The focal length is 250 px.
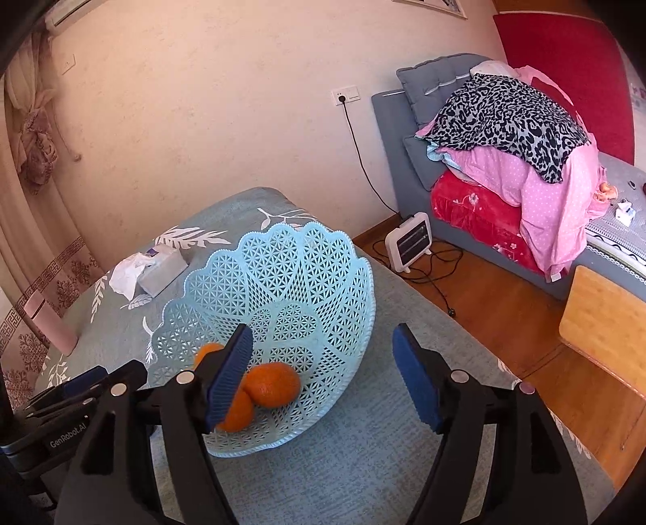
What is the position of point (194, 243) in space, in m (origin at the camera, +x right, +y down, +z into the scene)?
(-0.260, -0.045, 0.467)

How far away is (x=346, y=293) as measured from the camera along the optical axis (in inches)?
7.82

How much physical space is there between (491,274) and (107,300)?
1492 millimetres

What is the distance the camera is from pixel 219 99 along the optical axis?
2.870 feet

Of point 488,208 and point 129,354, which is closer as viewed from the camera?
point 129,354

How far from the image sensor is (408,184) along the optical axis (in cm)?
135.7

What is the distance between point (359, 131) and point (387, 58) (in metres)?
0.587

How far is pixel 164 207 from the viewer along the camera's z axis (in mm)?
964

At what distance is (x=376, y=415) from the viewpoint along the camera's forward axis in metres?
0.138

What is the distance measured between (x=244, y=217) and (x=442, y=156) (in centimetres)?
109.7

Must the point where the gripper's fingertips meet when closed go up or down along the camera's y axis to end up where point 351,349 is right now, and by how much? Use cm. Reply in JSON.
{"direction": "down", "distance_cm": 2.0}

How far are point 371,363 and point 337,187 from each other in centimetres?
127.5

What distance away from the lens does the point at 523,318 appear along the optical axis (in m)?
0.794

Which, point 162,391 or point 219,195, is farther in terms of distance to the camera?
point 219,195

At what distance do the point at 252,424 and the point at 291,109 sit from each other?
1.262 meters

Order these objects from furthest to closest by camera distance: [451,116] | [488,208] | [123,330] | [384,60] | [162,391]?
[384,60]
[451,116]
[488,208]
[123,330]
[162,391]

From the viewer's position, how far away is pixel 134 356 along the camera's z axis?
26.0 cm

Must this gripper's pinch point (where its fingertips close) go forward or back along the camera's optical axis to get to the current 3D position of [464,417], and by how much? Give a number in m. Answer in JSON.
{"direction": "back", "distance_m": 0.077}

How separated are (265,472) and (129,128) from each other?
1255 mm

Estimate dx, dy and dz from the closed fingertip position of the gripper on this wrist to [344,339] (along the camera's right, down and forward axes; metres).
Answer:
(0.017, 0.019, 0.051)

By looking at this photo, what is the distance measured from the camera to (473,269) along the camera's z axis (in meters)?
1.113

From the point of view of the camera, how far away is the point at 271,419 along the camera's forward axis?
149mm

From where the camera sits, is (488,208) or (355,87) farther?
(355,87)

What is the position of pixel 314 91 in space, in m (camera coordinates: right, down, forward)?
(-0.028, -0.891, 1.049)

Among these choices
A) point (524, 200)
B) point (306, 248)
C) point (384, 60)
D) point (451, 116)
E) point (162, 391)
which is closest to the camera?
point (162, 391)

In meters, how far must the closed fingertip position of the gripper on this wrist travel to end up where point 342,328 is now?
0.064

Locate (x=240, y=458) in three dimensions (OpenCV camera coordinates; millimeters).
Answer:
(-60, 146, 139)
